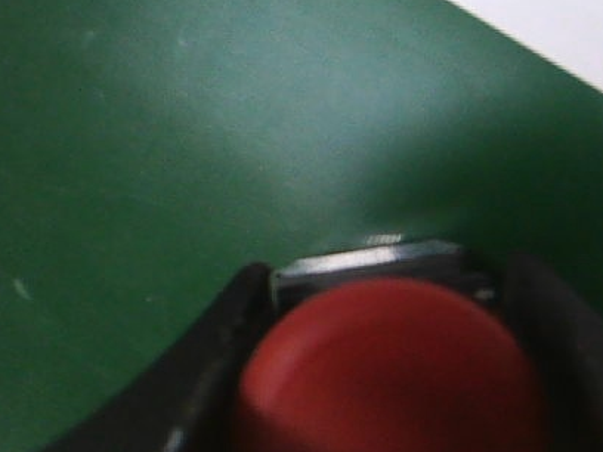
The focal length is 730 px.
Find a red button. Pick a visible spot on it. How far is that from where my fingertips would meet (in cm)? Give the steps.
Where the fingertips would meet: at (403, 318), depth ≈ 11.7 cm
Red button: at (386, 383), depth ≈ 8.4 cm
Ahead = object depth - fingertip depth = 8.4 - 11.7 = -3.3 cm
Right of the fingertips ≈ -0.3 cm
Down from the fingertips ≈ -0.1 cm
Total distance = sqrt(ahead^2 + right^2 + down^2) = sqrt((-3.3)^2 + (-0.3)^2 + (-0.1)^2) = 3.3 cm
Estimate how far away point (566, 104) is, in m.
0.154
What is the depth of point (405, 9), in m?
0.160
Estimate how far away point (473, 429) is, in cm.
8.3
